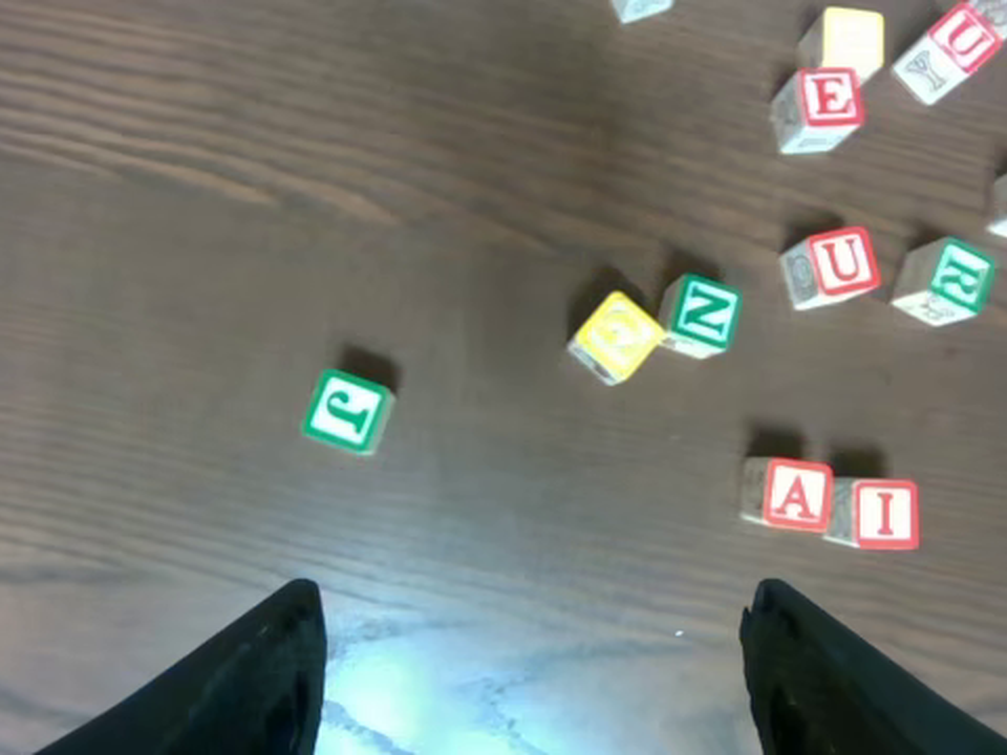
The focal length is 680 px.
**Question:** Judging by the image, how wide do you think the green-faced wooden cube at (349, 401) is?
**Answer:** Something like 0.031 m.

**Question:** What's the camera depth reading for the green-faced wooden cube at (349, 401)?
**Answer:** About 0.293 m.

